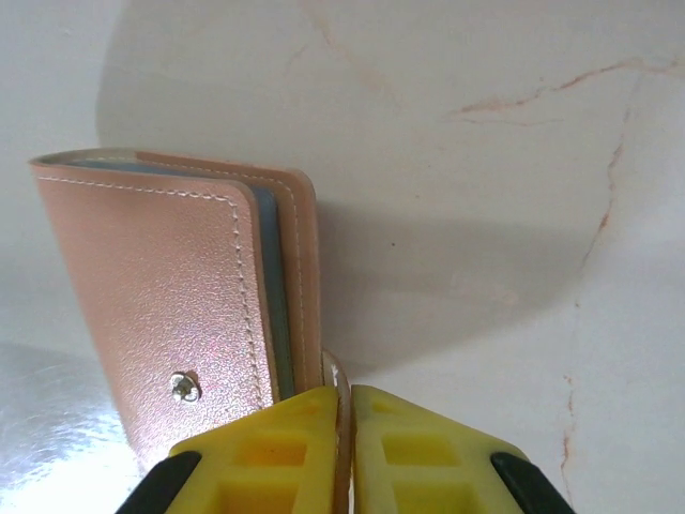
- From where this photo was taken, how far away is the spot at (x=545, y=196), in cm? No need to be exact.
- 10cm
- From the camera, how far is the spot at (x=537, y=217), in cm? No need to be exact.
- 10cm
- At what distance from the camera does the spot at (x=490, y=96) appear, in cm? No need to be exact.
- 9cm
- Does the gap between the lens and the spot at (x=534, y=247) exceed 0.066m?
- yes
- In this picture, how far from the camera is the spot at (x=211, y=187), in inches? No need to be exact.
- 3in
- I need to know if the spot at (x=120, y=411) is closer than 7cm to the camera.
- no
